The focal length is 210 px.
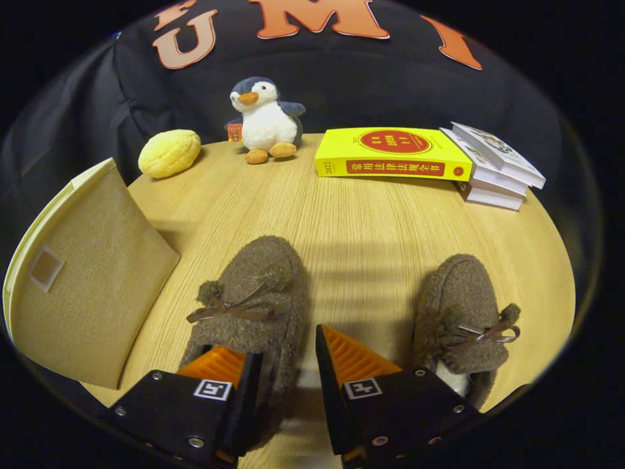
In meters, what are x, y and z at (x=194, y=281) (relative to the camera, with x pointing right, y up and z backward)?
(-0.141, -0.065, -0.225)

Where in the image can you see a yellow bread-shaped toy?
[168, 153]

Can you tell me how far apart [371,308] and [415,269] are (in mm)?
74

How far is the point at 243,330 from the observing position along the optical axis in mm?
107

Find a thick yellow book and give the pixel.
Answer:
(391, 153)

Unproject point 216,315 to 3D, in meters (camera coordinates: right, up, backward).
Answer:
(-0.059, -0.058, -0.115)

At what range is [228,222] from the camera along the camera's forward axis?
0.973ft

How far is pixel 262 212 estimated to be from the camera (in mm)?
304

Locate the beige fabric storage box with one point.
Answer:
(88, 280)

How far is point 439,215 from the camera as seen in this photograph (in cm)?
27.2

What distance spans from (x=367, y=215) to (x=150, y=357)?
1.122ft

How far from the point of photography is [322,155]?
33.5cm

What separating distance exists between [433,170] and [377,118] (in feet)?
1.084

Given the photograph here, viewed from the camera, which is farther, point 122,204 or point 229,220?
point 229,220

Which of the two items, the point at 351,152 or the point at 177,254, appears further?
the point at 351,152

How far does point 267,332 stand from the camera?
111mm

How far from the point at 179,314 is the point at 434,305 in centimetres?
25.5

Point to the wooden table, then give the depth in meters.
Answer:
[362, 228], 0.267 meters

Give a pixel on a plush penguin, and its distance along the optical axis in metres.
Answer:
[263,120], 0.360 metres

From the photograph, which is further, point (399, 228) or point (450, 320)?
point (399, 228)

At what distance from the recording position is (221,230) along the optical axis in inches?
11.28

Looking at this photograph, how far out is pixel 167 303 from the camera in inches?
7.96
